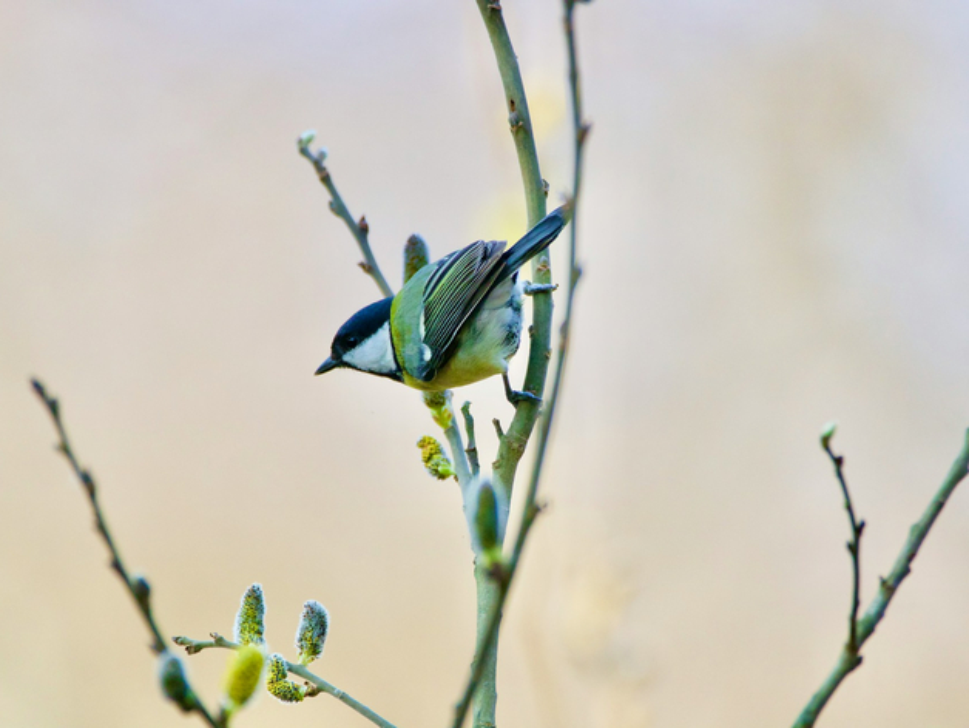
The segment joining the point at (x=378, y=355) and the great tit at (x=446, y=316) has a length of 4.3 centimetres.
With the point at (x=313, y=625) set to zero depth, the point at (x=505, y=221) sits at 14.9 centimetres.
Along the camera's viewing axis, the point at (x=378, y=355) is 65.0 centimetres out.
